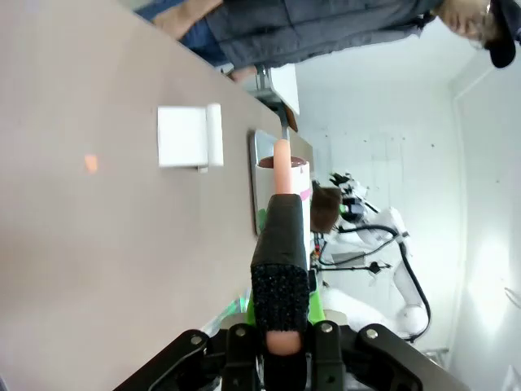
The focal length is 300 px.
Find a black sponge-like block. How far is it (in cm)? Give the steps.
Location: (279, 285)
Edges: (252, 298), (308, 297)
Span in the image = √((308 - 252)² + (298 - 297)²) = 56 px
Actual span ≈ 2.1 cm
Distance from the camera = focal length × actual span / span in the image = 300 × 2.1 / 56 = 11.2 cm
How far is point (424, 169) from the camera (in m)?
3.403
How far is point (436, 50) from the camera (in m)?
2.379
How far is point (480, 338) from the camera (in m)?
2.418
